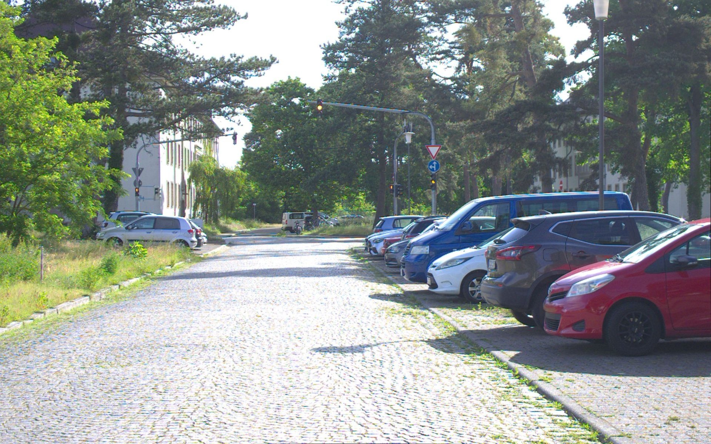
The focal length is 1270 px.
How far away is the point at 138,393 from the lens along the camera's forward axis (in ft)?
35.9

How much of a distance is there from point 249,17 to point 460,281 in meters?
49.1

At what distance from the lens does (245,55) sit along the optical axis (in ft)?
227

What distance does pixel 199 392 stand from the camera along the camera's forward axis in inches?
430

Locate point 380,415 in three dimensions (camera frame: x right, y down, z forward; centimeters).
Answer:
(21, 153, 987)

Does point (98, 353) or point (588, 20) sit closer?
point (98, 353)

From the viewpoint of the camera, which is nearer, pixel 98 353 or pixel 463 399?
pixel 463 399

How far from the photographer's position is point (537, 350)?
15.0 meters

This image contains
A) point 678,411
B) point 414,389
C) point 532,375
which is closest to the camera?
point 678,411

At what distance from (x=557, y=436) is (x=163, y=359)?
574 cm

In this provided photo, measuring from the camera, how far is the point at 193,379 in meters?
11.8

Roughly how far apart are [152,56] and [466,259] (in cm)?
4669

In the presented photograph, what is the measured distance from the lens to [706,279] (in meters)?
13.6

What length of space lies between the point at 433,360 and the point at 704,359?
9.58 ft

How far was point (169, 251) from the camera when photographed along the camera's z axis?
38663mm

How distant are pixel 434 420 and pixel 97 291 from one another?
15664 mm

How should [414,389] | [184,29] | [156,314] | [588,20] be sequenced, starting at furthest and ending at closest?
[184,29]
[588,20]
[156,314]
[414,389]

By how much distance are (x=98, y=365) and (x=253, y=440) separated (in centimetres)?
503

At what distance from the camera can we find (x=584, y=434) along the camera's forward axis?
9371mm

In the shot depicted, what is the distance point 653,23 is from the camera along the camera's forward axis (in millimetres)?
48020

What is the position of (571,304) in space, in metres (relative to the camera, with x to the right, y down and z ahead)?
(2.43, 0.96, 14.14)

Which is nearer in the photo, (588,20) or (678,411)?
(678,411)

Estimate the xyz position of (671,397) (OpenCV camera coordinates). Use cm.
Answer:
(275, 155, 1095)
